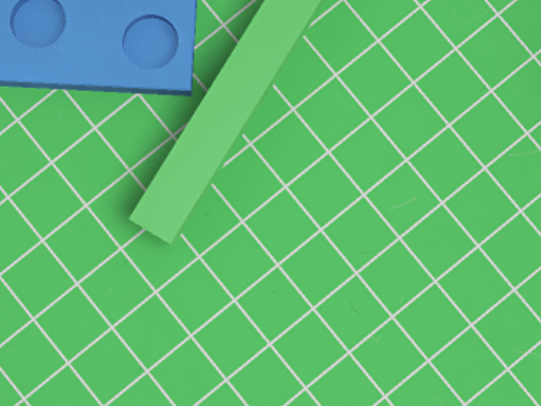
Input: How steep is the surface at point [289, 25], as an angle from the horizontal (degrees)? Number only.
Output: 0
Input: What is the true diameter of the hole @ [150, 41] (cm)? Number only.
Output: 1.9
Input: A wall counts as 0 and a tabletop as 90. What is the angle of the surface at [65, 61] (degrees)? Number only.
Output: 90
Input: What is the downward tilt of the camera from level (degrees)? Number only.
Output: 84
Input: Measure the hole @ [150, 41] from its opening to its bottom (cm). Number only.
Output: 0.5
